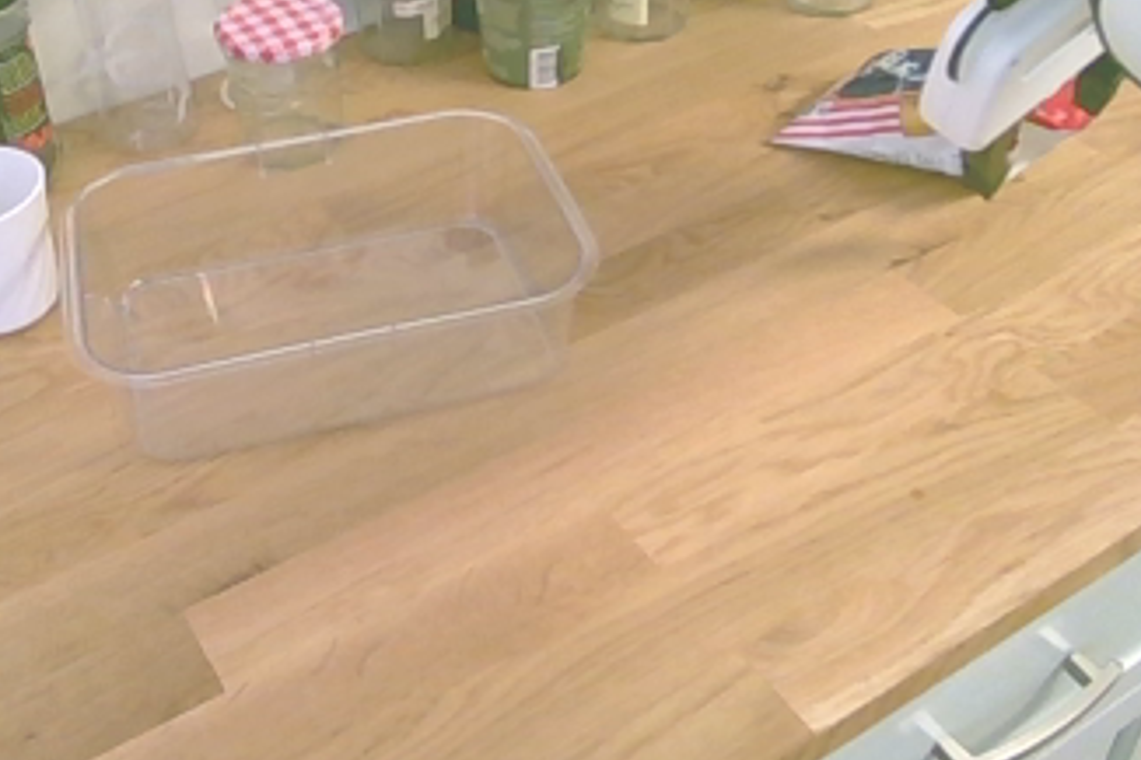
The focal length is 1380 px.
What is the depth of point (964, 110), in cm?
64.8
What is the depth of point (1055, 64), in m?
0.661
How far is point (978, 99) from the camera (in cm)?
63.8
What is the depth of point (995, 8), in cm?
60.9
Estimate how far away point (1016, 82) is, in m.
0.646
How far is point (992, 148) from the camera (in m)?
0.719
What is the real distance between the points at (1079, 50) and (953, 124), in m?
0.075
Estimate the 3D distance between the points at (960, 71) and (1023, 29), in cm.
3.3
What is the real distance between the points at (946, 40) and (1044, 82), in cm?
6.9
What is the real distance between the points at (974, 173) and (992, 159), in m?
0.031
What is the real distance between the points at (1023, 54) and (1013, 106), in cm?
4.4
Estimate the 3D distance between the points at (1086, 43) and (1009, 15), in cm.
7.4
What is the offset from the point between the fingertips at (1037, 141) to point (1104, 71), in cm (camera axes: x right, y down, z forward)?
2.7, -3.7, -2.1
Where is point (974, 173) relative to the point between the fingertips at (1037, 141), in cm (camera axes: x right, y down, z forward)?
-4.5, 1.9, -2.2
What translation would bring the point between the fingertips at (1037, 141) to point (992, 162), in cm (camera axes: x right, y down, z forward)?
-4.8, 1.4, -5.0
